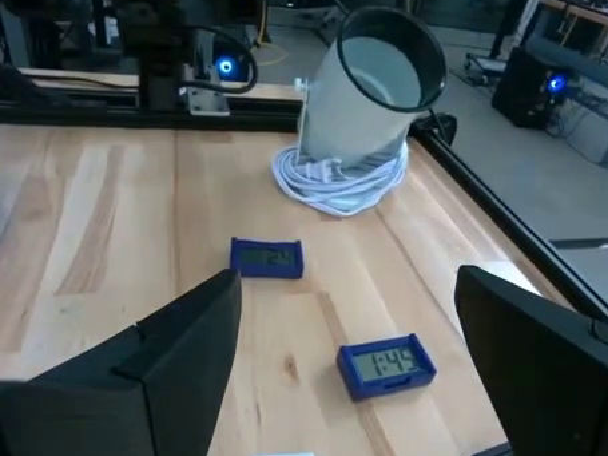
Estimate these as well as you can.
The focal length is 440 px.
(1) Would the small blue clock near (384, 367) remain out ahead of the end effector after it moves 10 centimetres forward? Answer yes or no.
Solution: yes
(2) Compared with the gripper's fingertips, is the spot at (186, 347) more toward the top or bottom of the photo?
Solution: bottom
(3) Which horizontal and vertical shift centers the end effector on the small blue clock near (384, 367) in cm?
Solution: 3.5 centimetres to the right / 14.8 centimetres down
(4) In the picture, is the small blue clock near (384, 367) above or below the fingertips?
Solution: below
